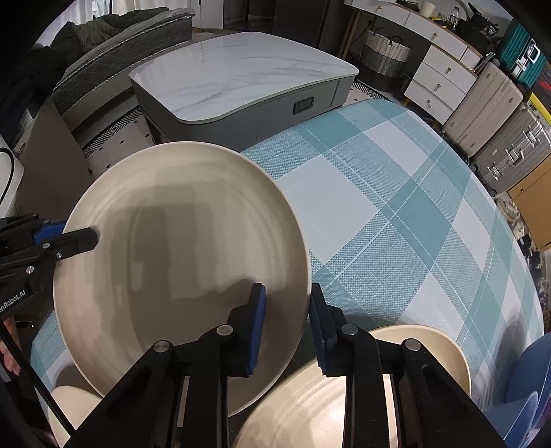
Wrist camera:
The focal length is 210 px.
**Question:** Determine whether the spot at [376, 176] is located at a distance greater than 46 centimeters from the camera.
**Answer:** Nope

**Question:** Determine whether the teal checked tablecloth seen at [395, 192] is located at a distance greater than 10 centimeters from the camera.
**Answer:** Yep

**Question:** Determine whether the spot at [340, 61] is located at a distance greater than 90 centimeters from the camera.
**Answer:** Nope

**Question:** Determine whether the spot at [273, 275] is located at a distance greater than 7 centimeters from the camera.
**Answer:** Yep

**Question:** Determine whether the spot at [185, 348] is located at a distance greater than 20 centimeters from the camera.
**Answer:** Nope

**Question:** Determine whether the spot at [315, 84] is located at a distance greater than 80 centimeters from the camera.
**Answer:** Nope

